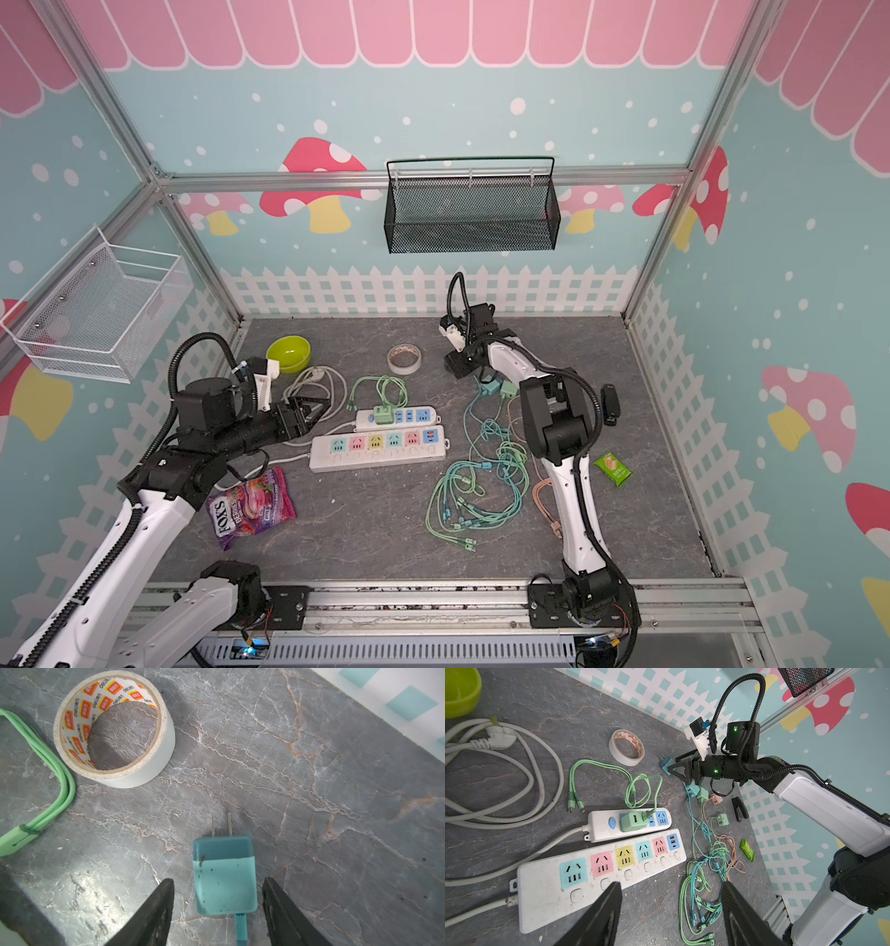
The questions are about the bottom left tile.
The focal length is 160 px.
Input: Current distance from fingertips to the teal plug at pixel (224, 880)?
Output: About 0.9 cm
